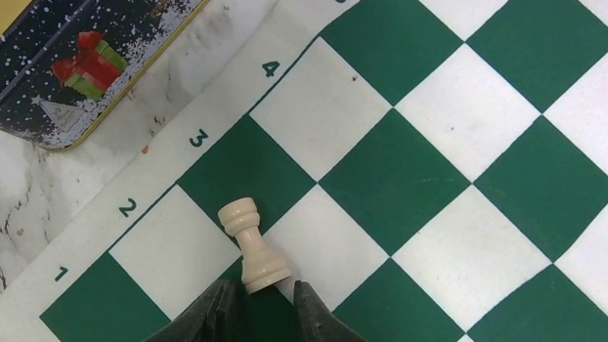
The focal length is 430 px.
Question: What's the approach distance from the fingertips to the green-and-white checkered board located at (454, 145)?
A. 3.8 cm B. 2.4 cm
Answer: A

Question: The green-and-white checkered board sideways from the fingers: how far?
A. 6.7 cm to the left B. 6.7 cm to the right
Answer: B

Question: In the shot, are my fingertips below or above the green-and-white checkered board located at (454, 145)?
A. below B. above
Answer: A

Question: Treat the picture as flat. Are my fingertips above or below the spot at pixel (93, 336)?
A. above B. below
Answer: A

